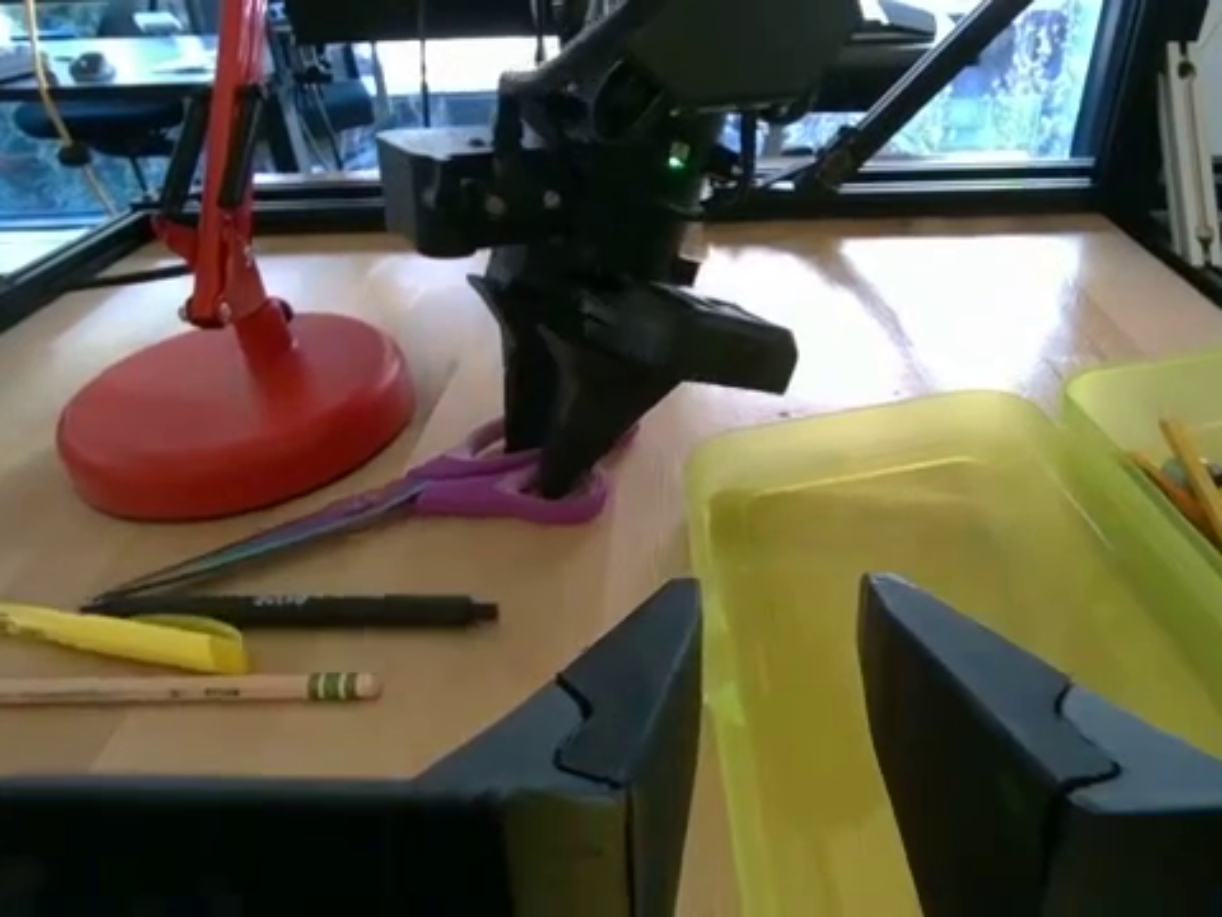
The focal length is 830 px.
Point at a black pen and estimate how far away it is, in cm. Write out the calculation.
Pixel: (253, 612)
Edge pixels: (90, 611), (497, 611)
Size in the image = 497 − 90 = 407 px
Real size ≈ 14.2 cm
Distance from the camera = focal length × real size / size in the image = 830 × 14.2 / 407 = 29.0 cm
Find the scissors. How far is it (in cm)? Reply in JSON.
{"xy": [474, 482], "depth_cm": 32.5}
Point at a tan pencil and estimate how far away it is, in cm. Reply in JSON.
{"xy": [327, 686], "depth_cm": 25.1}
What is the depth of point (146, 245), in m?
0.606
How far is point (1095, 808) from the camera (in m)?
0.053
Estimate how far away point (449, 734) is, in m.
0.240
